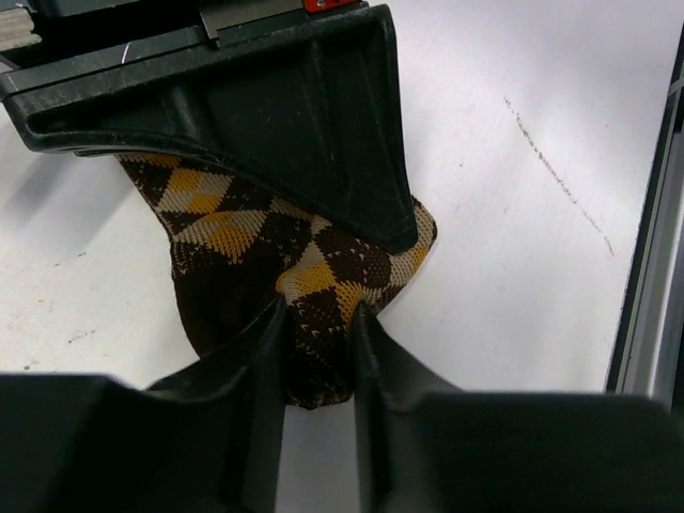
1. What's the camera-distance offset of point <612, 82> beyond point <65, 239> (cm)? Return JSON.
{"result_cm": 7.1}
2. Depth-wise, how much farther is point <196, 190> than point <392, 126> (cm)? Return JSON.
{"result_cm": 3.1}
3. Compared with point <126, 57>, is point <569, 328> closer to the camera? Return JSON.
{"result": false}
4. Give the 3D distance separating point <65, 239> and point <196, 190>. (in cm) Return JSON.
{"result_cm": 6.2}
